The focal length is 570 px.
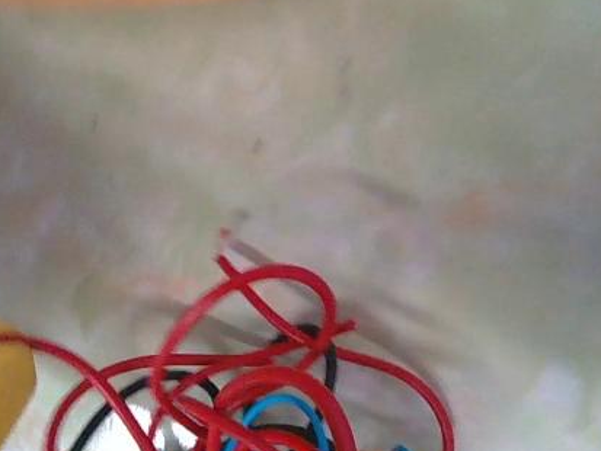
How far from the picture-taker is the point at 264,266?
0.17 m

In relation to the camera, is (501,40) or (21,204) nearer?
(501,40)

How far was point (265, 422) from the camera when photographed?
16.8cm

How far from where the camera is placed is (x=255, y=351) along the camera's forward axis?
0.17 metres

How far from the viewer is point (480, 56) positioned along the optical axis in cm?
15.9

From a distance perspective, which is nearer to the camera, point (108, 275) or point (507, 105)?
point (507, 105)

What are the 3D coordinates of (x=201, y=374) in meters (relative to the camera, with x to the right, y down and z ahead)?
(-0.029, 0.043, 0.165)

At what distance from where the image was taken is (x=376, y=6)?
0.17m

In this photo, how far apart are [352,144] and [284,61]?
0.03 meters

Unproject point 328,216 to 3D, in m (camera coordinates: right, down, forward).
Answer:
(0.008, -0.003, 0.166)

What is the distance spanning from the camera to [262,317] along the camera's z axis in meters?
0.17

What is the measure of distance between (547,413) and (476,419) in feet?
0.07

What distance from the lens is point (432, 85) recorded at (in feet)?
0.53

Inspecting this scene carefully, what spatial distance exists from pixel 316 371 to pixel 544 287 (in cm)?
6.9

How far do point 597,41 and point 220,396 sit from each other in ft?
0.46

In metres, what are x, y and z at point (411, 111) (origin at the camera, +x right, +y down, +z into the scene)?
(0.032, -0.032, 0.162)

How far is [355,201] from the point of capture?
16.5cm

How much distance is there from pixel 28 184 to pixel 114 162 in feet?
0.10

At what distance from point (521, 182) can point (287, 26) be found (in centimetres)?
8.1

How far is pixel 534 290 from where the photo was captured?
0.503ft

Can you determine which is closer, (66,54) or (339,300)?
(339,300)
